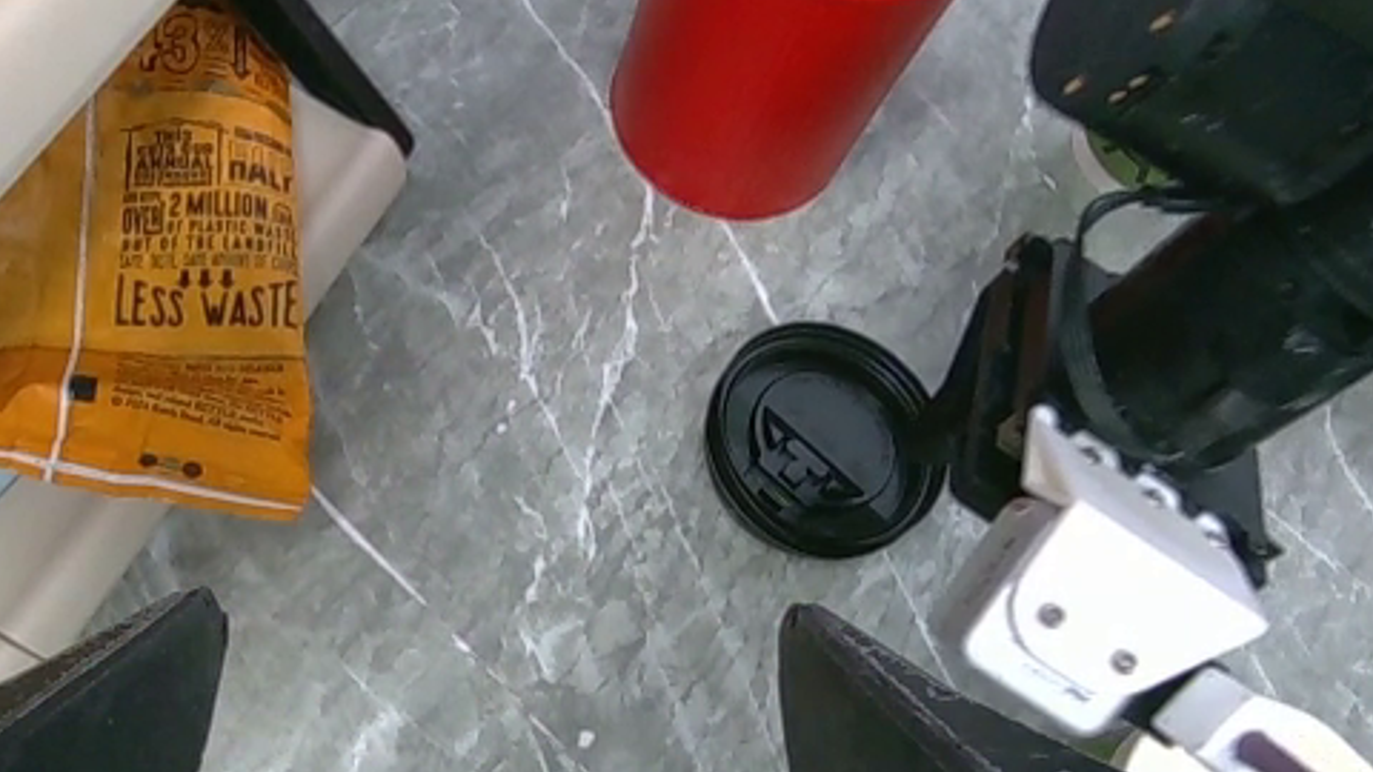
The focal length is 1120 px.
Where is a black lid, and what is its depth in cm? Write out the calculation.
Position in the image: (813, 401)
Opposite edges: (793, 324), (846, 555)
Apparent span = √((846 - 793)² + (555 - 324)²) = 237 px
True span ≈ 9.2 cm
Distance from the camera = focal length · true span / apparent span = 1120 · 9.2 / 237 = 43.5 cm
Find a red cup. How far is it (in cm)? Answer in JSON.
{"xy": [776, 27], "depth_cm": 37.0}
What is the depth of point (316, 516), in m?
0.415
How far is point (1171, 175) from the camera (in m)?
0.239
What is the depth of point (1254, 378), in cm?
26.6
